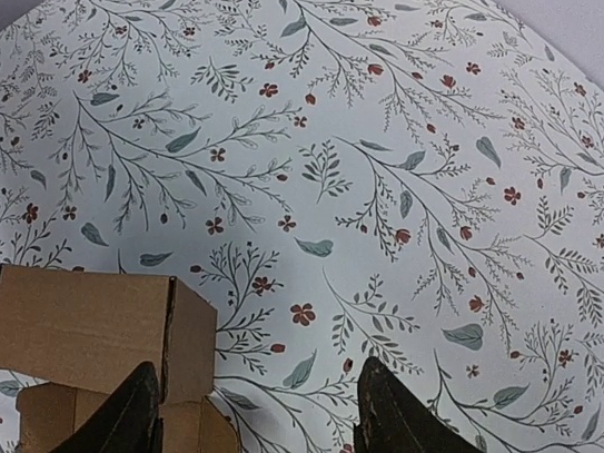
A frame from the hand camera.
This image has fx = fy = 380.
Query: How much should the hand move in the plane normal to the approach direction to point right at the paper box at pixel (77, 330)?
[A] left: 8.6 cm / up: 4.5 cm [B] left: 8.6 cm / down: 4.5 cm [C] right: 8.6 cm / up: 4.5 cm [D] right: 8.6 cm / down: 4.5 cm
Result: [B]
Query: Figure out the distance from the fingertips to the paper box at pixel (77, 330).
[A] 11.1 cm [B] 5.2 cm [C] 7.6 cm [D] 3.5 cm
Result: [A]
